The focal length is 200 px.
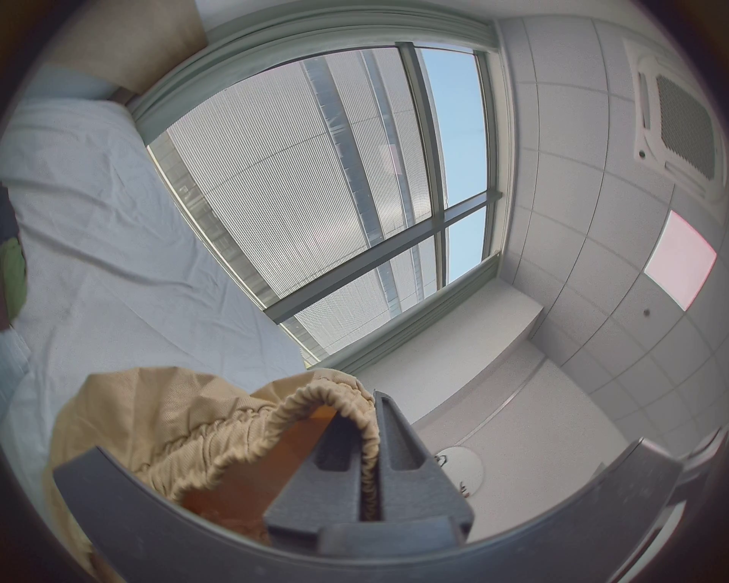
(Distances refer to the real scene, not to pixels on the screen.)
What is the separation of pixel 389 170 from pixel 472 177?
1.045 m

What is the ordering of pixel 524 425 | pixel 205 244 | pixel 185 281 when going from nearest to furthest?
1. pixel 185 281
2. pixel 205 244
3. pixel 524 425

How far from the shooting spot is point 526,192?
1503mm

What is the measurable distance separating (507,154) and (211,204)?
253.2cm

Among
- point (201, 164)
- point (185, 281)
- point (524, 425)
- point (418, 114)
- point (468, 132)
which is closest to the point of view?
point (185, 281)

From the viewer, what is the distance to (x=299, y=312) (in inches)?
58.23

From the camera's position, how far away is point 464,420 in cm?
203.0

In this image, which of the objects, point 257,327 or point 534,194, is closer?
point 257,327

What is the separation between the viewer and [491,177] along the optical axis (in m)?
1.740

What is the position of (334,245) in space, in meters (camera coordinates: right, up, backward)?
(-0.218, 0.344, -1.437)

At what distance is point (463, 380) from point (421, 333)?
2.323ft

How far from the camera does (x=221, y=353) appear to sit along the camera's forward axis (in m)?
0.608

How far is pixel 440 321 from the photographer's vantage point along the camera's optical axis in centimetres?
228.0

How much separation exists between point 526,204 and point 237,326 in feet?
8.629

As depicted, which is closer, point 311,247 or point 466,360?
point 311,247

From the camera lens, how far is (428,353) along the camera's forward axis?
2.051 m

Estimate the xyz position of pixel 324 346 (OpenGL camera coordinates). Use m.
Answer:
(-0.379, -0.530, -1.832)

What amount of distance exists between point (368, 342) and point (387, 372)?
447mm

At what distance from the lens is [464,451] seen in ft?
5.620

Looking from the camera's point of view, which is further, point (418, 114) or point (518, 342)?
point (518, 342)

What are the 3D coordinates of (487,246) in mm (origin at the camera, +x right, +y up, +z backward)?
(1652, 603, -2336)

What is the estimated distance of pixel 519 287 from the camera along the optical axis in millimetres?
2215

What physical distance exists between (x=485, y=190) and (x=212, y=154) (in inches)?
98.47
